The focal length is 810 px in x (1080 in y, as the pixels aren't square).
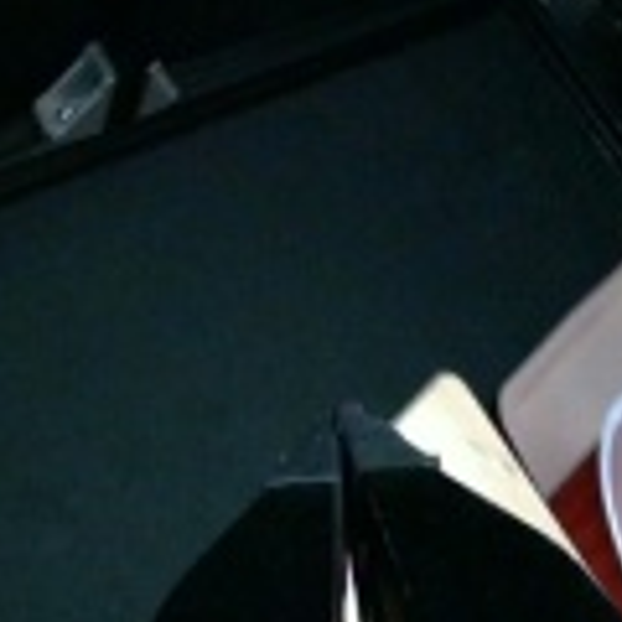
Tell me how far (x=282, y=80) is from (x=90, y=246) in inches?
6.21

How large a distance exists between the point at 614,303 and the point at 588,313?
0.04 meters

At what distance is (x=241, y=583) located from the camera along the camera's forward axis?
0.09m

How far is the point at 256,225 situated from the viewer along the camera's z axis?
43.2 cm

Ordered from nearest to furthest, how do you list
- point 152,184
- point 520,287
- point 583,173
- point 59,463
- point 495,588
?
1. point 495,588
2. point 59,463
3. point 152,184
4. point 520,287
5. point 583,173

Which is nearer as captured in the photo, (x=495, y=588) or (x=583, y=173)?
(x=495, y=588)

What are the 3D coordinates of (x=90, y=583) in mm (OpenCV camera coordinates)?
(-84, 78, 310)

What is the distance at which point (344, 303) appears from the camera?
0.44m

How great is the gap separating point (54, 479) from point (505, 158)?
373 mm

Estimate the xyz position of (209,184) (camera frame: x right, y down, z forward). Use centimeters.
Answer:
(-5.3, -5.0, 43.0)

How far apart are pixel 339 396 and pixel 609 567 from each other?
15.2 centimetres

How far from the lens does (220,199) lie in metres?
0.43

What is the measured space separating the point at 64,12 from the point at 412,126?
0.843 ft

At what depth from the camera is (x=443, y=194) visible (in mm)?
523

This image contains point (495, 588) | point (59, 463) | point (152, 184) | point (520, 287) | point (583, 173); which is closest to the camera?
point (495, 588)

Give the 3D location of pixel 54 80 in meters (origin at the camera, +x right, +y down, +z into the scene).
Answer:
(-0.116, -0.078, 0.369)

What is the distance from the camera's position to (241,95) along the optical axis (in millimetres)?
461

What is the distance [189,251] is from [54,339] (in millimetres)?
81

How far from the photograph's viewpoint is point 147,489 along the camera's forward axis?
338 mm

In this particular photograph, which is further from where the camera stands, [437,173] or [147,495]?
[437,173]

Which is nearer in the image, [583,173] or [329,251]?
[329,251]

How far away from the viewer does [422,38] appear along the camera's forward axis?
59.1 centimetres

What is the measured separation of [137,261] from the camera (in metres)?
0.39
